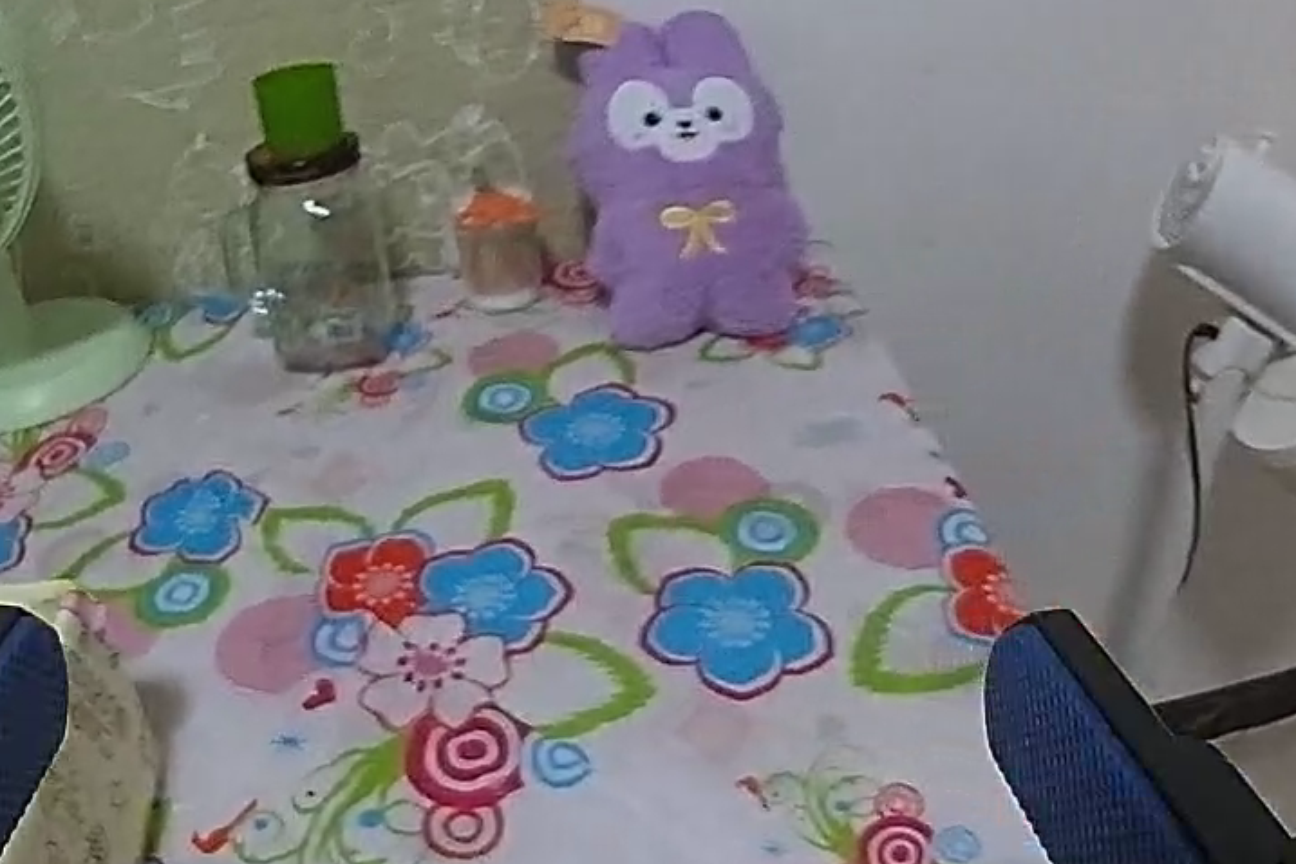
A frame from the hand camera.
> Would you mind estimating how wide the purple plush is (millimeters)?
I'd put it at 123 mm.
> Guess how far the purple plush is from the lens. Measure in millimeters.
It's about 685 mm away.
